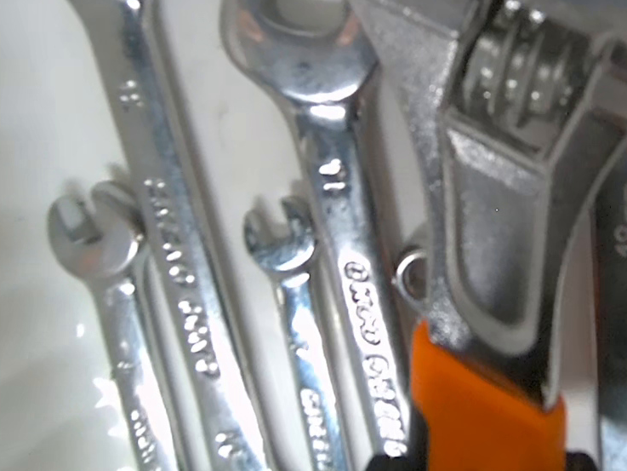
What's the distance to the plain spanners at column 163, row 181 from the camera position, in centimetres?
12.1 cm.
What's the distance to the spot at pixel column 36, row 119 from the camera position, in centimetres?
12.6 cm.
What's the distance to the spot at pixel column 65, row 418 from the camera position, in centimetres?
15.1 cm.
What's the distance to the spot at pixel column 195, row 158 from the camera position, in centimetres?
11.9 cm.
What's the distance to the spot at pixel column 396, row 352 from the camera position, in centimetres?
11.8 cm.
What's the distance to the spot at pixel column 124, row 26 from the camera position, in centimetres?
11.2 cm.
